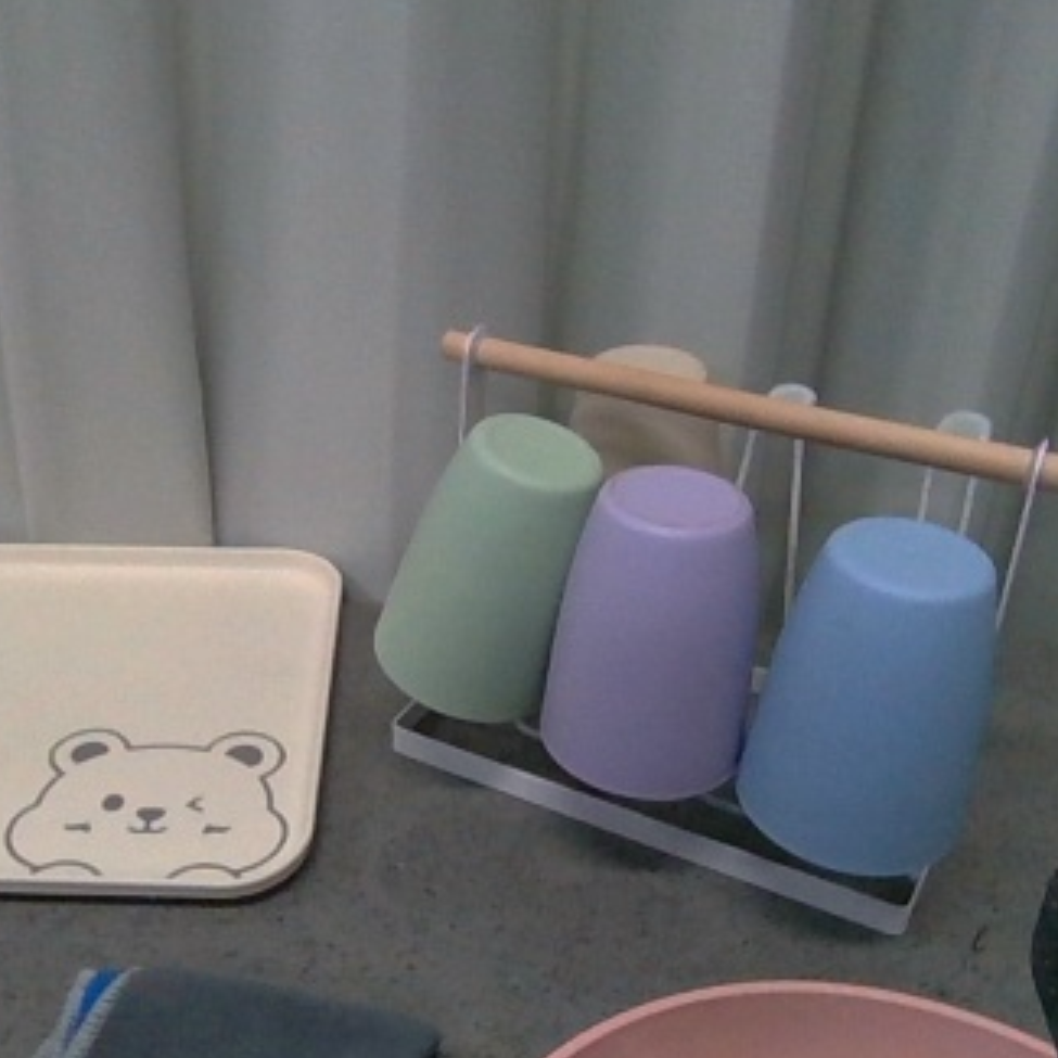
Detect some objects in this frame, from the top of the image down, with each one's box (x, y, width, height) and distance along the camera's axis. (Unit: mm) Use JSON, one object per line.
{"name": "green cup", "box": [374, 413, 228, 310], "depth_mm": 498}
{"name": "purple cup", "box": [540, 466, 219, 335], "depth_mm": 445}
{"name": "blue cup", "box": [736, 518, 260, 358], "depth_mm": 418}

